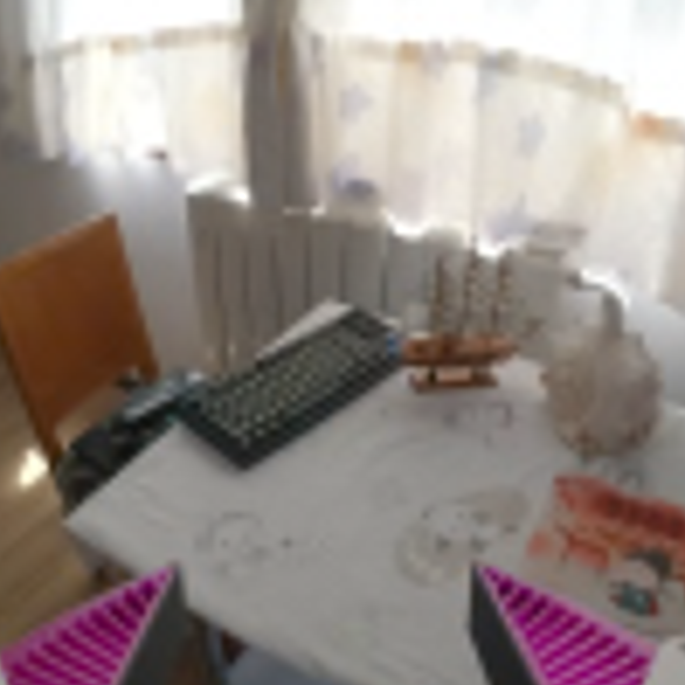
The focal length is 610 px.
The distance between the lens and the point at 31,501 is 61.6 inches.
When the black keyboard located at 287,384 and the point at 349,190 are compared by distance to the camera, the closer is the black keyboard located at 287,384.
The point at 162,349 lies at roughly 71.5 inches from the camera.
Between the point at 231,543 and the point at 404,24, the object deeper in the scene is the point at 404,24.
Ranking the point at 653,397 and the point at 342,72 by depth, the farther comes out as the point at 342,72.
